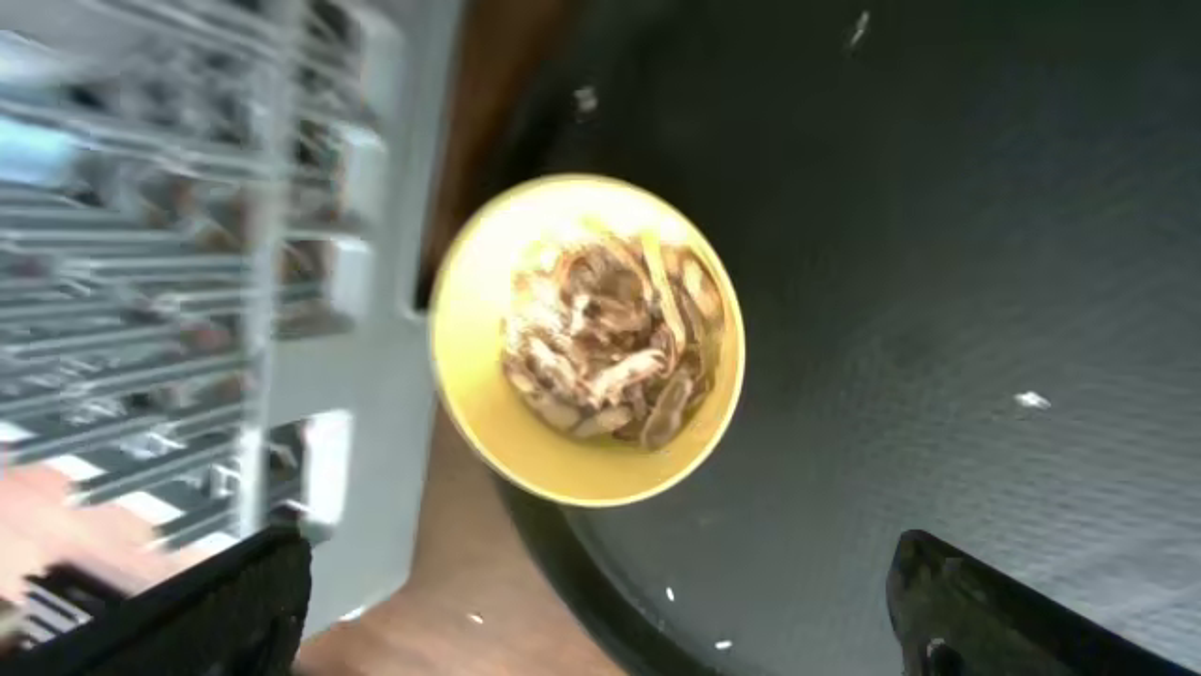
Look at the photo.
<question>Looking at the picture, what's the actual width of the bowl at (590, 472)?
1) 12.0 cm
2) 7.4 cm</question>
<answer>1)</answer>
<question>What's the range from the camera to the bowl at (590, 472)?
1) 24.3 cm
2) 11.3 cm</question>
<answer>1)</answer>
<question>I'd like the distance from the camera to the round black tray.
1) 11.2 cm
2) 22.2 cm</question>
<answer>2)</answer>
